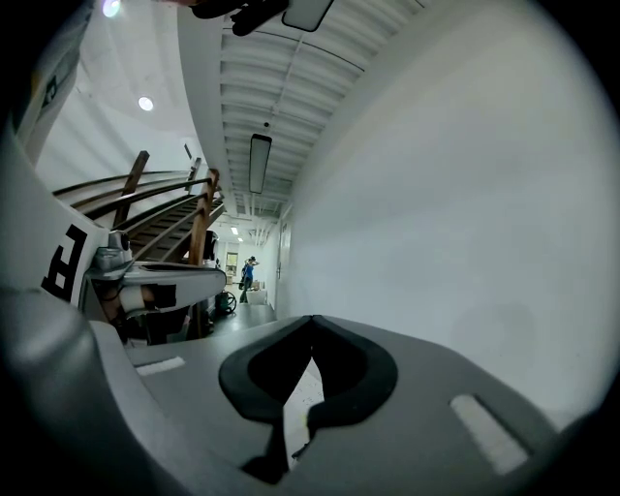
**Is the camera closer to the person seen at (248, 271) than to the surface at (367, 117)? Answer yes or no.**
No.

**The surface at (421, 292) — depth, in cm? A rough figure will do. Just the number.**
38

**The surface at (362, 314) is how far from the camera, in cm? A rough figure will do. Just the number.**
63

